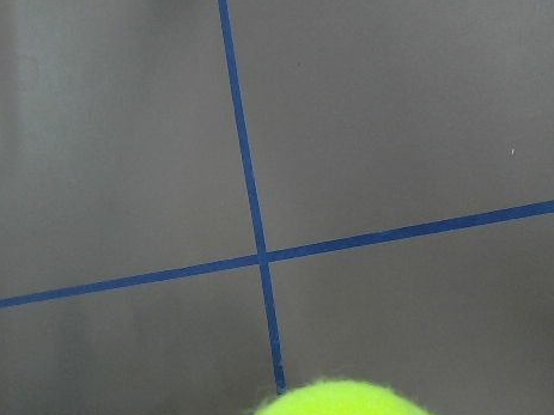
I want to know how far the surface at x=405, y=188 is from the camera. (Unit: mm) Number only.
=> 505
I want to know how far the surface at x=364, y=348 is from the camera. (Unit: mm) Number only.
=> 511
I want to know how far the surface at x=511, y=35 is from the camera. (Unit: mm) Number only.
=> 475
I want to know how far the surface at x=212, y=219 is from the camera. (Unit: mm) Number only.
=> 582
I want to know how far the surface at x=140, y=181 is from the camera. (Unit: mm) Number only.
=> 622
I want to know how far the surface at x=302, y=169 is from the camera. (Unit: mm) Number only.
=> 546
